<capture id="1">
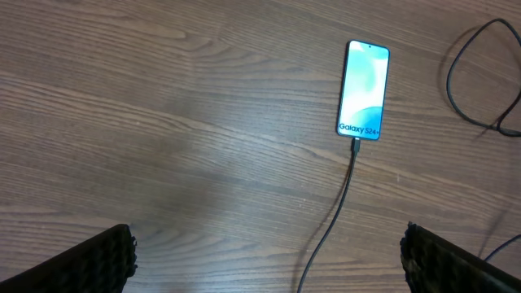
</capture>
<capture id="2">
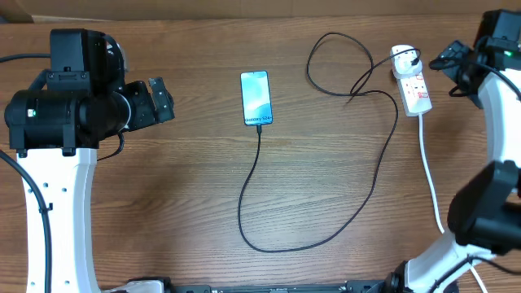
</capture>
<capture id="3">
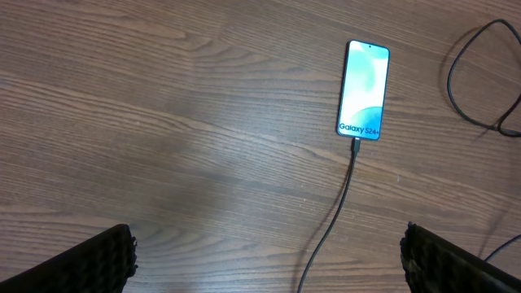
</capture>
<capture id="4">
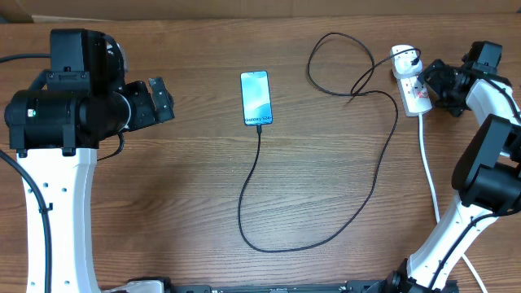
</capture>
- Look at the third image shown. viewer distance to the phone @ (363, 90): 43.0 cm
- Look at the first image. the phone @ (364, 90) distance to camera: 43.0 cm
